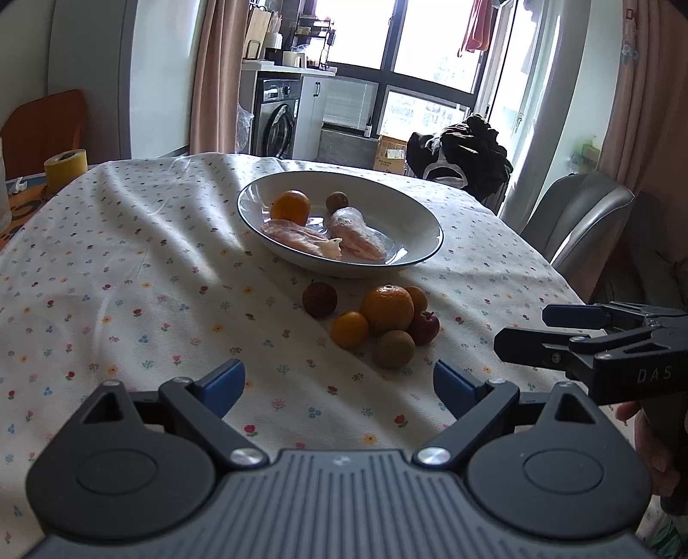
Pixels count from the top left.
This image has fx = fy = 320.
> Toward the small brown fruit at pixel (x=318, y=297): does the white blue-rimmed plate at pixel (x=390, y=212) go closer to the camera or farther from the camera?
closer
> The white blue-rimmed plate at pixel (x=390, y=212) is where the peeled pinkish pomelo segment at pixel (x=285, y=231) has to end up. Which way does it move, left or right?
right
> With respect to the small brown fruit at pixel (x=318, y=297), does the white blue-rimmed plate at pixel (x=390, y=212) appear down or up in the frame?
up
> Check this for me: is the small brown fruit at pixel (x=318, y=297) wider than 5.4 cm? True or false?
False.
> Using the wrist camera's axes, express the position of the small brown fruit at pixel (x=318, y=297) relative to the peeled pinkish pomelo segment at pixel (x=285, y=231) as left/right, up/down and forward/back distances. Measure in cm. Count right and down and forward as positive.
[+3.1, +5.5, -3.6]
